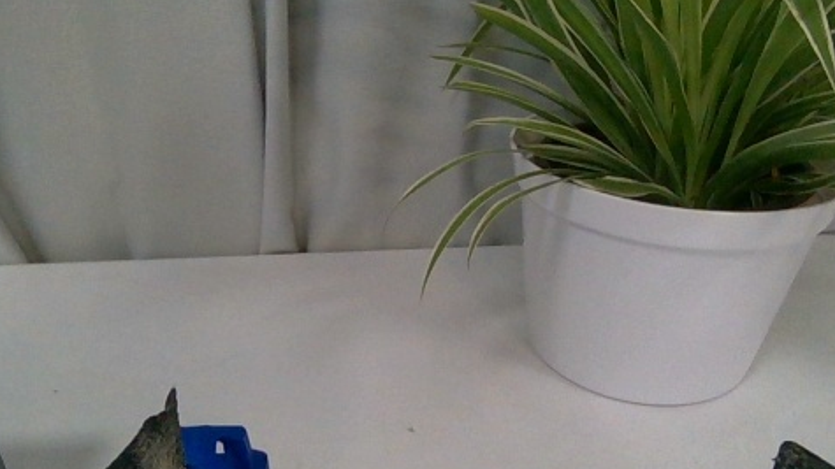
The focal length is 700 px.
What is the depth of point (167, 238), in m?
0.558
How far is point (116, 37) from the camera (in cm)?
45.9
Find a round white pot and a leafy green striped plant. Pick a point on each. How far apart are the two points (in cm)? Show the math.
Round white pot: pixel (660, 292), depth ≈ 35.8 cm
Leafy green striped plant: pixel (688, 28), depth ≈ 31.7 cm
Difference across the image ≈ 12.0 cm
Depth difference = 35.8 − 31.7 = 4.1 cm
Total distance = √(difference across the image² + depth difference²) = √(12.0² + 4.1²) = 12.7 cm
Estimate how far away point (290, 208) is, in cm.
55.0
